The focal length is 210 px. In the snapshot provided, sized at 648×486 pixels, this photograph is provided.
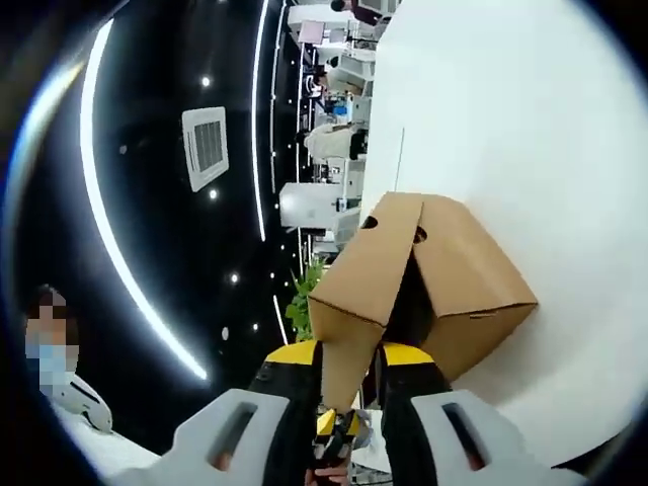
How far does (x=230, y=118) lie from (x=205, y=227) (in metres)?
1.807

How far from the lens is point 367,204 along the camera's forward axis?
978 millimetres

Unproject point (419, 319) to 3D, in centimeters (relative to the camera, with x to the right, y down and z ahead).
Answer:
(4.5, 4.2, 11.2)

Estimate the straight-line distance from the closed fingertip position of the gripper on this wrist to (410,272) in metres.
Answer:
0.051

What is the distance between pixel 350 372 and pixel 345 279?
0.216ft

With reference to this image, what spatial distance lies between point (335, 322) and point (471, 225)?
0.154 metres

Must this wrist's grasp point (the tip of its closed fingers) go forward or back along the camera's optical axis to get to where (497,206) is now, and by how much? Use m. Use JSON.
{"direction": "forward", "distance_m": 0.027}

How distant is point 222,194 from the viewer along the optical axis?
113.25 inches

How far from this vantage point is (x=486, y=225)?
0.173 metres

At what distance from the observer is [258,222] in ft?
13.894

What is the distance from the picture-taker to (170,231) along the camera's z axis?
6.123ft

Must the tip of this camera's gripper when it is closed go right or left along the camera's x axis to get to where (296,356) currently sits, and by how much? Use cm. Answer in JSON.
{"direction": "left", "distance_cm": 3.2}

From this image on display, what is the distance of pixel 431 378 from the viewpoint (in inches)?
2.68

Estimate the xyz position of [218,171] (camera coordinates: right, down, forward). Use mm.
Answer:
(-1603, -985, 2339)

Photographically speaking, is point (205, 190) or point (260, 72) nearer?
point (205, 190)

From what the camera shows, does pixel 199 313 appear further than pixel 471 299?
Yes

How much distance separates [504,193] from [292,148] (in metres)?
6.417

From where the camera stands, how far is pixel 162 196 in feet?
5.454

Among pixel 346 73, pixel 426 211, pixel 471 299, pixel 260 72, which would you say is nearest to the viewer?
pixel 471 299

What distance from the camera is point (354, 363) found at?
11.3cm

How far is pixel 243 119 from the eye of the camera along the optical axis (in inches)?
119.92

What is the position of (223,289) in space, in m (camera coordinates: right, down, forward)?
(-1.919, 0.690, 3.068)

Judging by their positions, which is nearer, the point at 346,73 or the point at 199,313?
the point at 346,73

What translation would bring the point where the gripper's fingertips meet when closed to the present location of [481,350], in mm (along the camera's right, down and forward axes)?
(106, 32, 7)

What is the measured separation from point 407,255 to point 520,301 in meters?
0.087

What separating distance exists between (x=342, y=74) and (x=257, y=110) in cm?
245.8

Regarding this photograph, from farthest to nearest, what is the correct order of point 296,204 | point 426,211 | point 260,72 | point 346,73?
point 296,204
point 260,72
point 346,73
point 426,211
